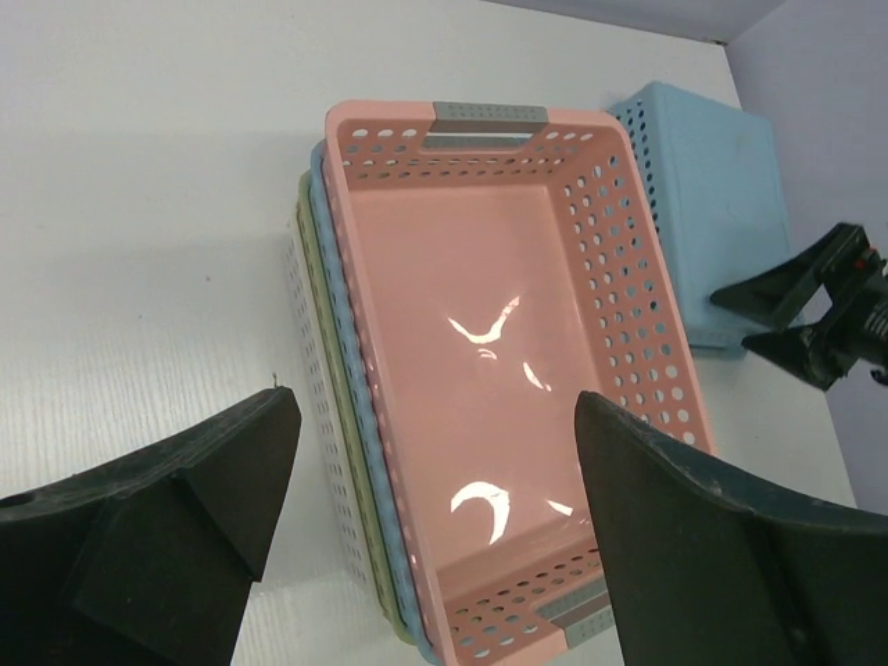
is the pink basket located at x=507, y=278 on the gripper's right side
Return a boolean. true
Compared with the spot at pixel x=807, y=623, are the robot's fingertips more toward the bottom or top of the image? top
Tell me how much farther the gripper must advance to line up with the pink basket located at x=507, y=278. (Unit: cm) approx. 20.8 centimetres
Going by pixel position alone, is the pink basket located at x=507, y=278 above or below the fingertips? above
